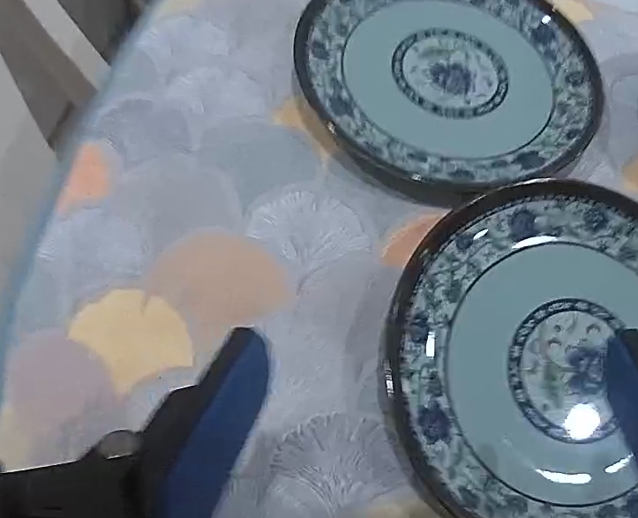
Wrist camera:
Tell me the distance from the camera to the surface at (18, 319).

approx. 218 mm

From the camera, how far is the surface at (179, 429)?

approx. 85 mm

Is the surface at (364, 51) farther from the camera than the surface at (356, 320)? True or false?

true

